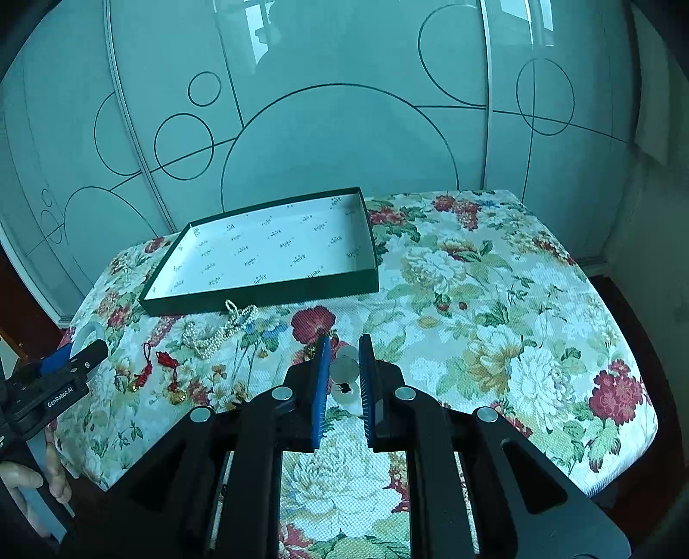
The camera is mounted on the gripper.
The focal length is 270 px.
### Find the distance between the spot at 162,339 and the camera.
approx. 27.8 centimeters

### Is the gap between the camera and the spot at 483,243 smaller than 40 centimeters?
yes

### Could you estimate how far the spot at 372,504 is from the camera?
approx. 13.7 centimeters

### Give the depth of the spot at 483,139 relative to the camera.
approx. 42.1 centimeters

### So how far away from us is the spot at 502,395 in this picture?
approx. 18.1 centimeters

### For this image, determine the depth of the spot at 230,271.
approx. 35.8 centimeters

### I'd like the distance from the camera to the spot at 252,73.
approx. 33.5 centimeters

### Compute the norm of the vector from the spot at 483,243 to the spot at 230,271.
approx. 36.1 centimeters

